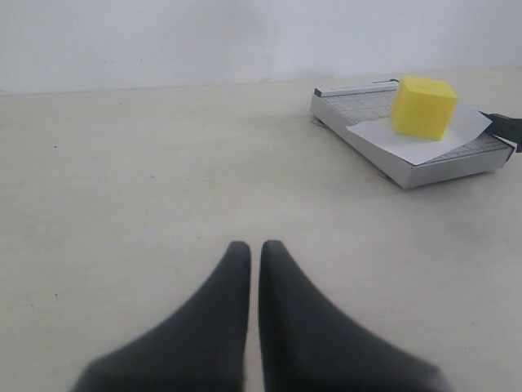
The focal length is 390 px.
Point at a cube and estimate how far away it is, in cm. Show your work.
Pixel: (425, 104)
Endpoints: (414, 135), (432, 79)
Size in pixels = √((432 − 414)² + (135 − 79)²) = 59 px
Physical size ≈ 8.1 cm
Depth = focal length × physical size / size in pixels = 390 × 8.1 / 59 = 53.5 cm
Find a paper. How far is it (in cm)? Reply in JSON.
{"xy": [468, 122], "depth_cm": 56.1}
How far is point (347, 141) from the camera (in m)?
0.550
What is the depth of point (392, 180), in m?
0.499
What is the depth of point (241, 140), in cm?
54.3
